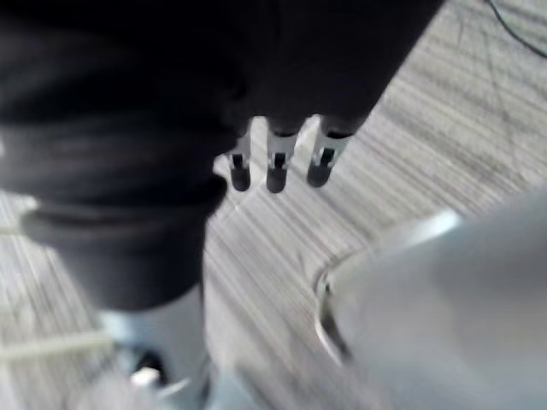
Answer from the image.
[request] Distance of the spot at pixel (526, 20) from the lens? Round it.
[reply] 41 centimetres.
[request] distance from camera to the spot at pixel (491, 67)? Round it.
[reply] 42 centimetres.
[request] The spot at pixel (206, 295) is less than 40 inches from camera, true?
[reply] Yes.
